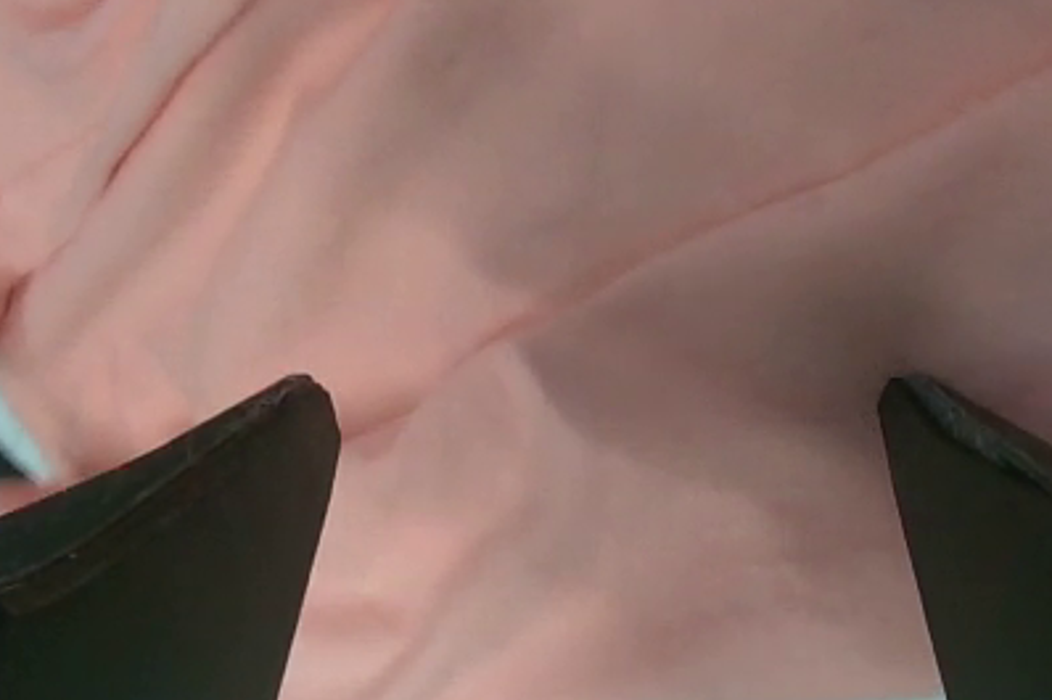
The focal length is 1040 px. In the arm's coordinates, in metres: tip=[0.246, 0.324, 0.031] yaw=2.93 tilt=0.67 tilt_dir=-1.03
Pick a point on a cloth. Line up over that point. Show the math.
Cloth: pixel (609, 46)
Spot straight below the gripper: (662, 348)
Error right in the image ≈ -0.011 m
Error up in the image ≈ 0.046 m
Image right, in the arm's axes = (cos(yaw), sin(yaw)) = (cos(2.93), sin(2.93)) = (-0.978, 0.210)
Image up, in the arm's axes = (-sin(yaw), cos(yaw)) = (-0.210, -0.978)
Move = error right * image right + error up * image up = -0.011 * (-0.978, 0.210) + 0.046 * (-0.210, -0.978) = (0.001, -0.047) m
Goal = tip + move = (0.246, 0.324) + (0.001, -0.047) = (0.247, 0.277) m
Length of the move = sqrt(0.001^2 + (-0.047)^2) = 0.047 m
Lined up to begin with (within 0.02 m)? 0.047 >= 0.02, so no
